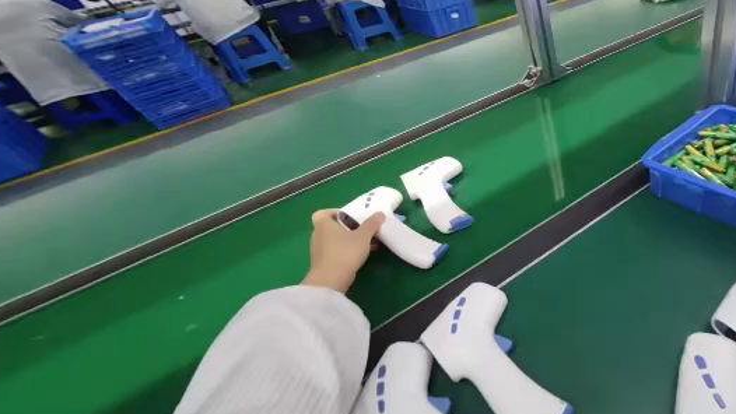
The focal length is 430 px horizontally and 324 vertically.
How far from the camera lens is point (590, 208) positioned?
1.620 feet

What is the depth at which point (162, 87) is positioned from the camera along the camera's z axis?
343.3cm

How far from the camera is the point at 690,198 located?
418 millimetres

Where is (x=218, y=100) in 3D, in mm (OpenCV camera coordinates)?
(-1152, -1113, 3704)

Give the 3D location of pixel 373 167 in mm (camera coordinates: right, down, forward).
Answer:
(6, -74, 670)

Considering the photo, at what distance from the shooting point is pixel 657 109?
662mm

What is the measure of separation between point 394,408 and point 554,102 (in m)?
0.656

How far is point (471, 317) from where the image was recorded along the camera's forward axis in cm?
42.8

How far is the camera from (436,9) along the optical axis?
3201 millimetres

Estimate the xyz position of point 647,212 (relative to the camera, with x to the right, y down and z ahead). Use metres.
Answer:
(0.320, 0.022, 0.472)

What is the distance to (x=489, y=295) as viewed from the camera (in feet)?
1.448

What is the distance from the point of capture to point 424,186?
1.981 ft

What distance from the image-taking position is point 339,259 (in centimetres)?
46.1
